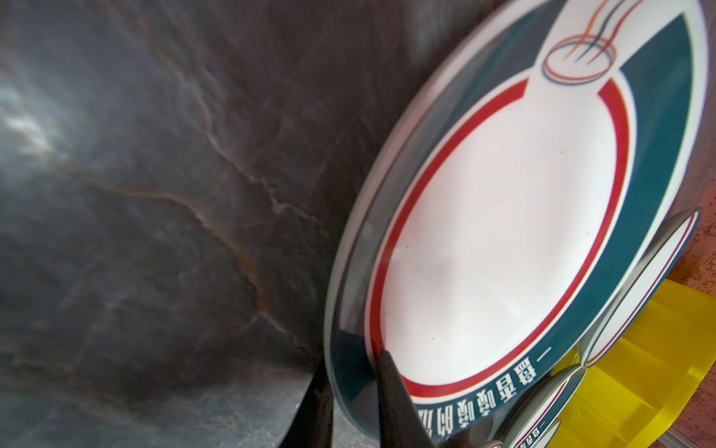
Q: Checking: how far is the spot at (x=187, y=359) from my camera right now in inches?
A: 2.6 inches
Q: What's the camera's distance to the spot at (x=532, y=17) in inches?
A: 2.4 inches
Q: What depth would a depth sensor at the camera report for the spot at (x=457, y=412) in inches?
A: 5.5 inches
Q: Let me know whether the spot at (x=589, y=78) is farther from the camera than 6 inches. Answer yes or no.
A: No
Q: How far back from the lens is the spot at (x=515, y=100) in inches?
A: 3.0 inches
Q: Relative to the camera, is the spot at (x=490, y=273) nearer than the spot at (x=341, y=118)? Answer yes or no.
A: No
